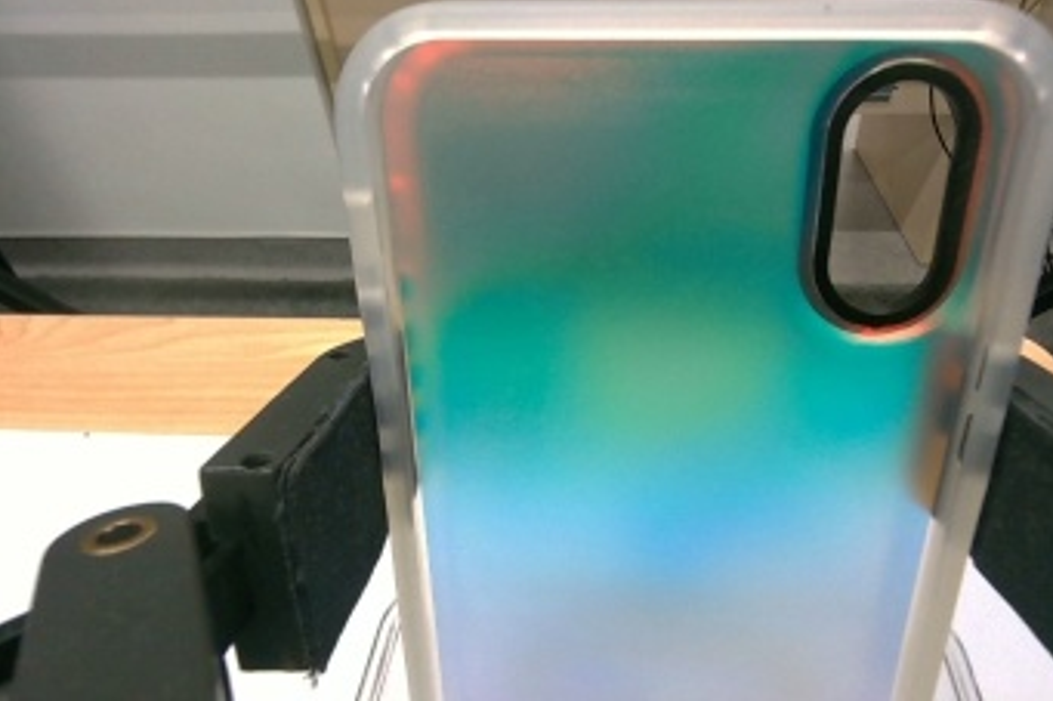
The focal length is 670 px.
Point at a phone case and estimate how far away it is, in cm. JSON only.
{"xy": [668, 430], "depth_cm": 8.0}
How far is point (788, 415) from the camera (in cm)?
7.9
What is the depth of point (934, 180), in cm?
133.9
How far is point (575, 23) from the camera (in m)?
0.063
